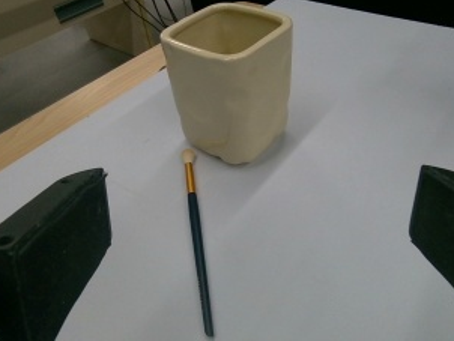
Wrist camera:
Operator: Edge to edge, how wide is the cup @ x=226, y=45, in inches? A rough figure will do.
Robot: 4 in.
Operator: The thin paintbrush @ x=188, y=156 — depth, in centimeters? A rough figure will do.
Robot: 30 cm.
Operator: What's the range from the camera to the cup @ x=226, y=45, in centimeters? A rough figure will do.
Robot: 30 cm.
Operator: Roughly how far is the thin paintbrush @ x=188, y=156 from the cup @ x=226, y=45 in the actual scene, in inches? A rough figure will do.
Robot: 4 in.
